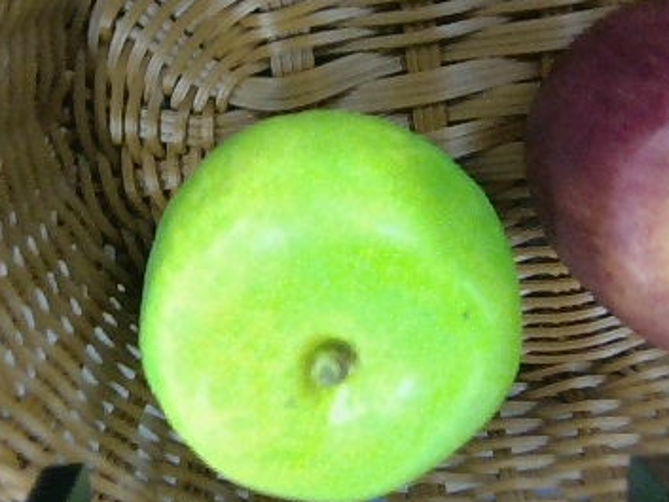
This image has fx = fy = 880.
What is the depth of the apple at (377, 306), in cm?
18.9
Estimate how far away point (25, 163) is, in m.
0.21
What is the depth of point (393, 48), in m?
0.23
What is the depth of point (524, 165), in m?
0.24
